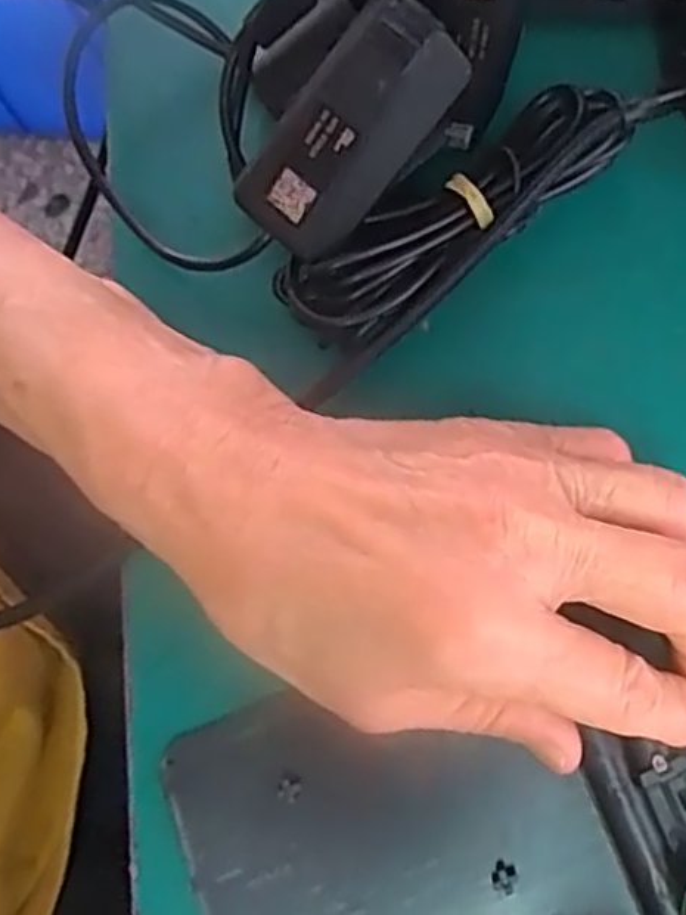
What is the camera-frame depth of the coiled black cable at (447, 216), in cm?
26.9
